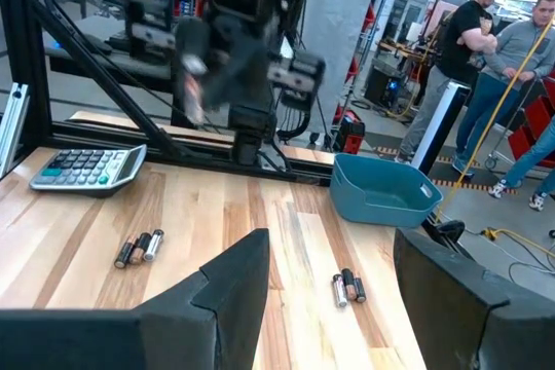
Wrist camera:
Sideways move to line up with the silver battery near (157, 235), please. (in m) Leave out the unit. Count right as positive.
-0.205
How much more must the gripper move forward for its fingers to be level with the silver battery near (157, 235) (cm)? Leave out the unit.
30.2
